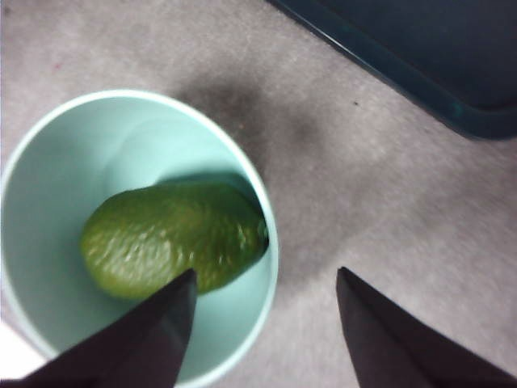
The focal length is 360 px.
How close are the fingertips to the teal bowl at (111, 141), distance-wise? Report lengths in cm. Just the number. 10.4
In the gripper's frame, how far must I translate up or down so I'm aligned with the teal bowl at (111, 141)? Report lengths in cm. up 3.2
